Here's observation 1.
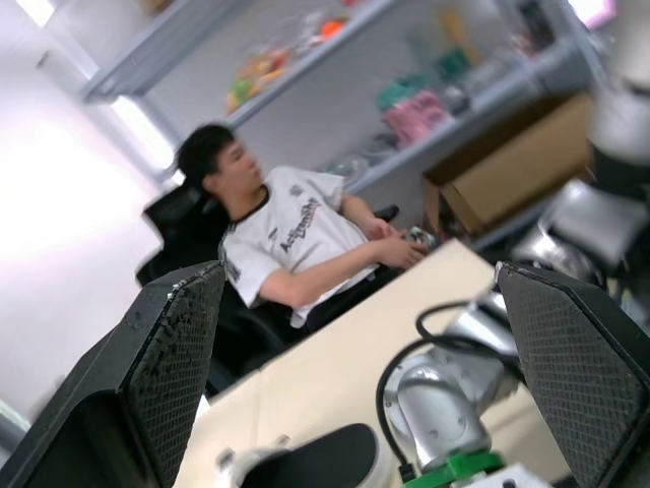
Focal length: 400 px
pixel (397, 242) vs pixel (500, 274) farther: pixel (397, 242)
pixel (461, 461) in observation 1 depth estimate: 21.6 centimetres
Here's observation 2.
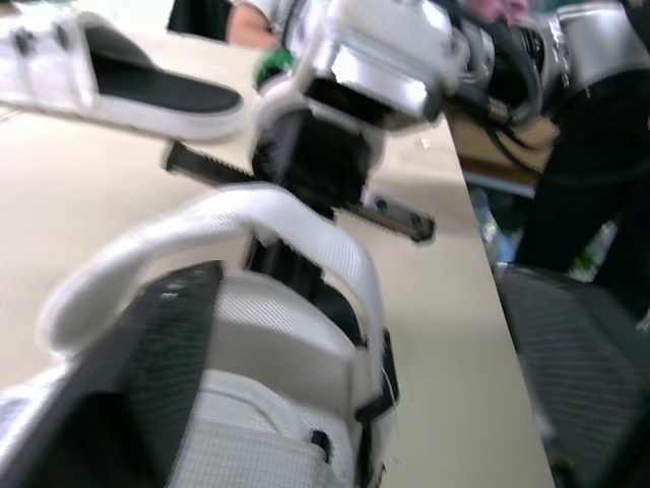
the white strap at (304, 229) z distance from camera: 10.8 centimetres
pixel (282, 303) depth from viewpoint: 12.6 centimetres
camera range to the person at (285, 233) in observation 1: 115.6 centimetres
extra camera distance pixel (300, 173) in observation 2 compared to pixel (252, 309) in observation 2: 3.2 centimetres
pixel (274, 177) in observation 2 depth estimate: 16.3 centimetres
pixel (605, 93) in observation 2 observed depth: 26.4 centimetres
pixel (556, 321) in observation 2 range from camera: 7.8 centimetres
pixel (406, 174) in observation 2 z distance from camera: 34.4 centimetres
